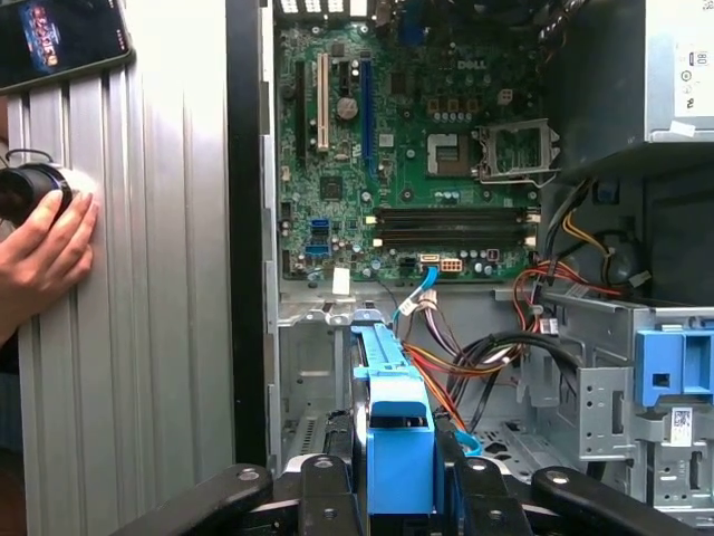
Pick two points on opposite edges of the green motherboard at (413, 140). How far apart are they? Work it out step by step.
Physical span ≈ 21.6 cm
Edge pixels: (412, 278), (414, 45)
Span in pixels = √((414 - 412)² + (278 - 45)²) = 233 px
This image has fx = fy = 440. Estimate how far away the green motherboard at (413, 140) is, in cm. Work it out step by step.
Depth = focal length × physical span / span in pixels = 440 × 21.6 / 233 = 40.8 cm
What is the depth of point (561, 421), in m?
0.38
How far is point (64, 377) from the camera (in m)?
0.43
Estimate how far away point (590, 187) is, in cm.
40.1
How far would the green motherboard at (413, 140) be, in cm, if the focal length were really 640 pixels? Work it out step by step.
Depth = focal length × physical span / span in pixels = 640 × 21.6 / 233 = 59.3 cm
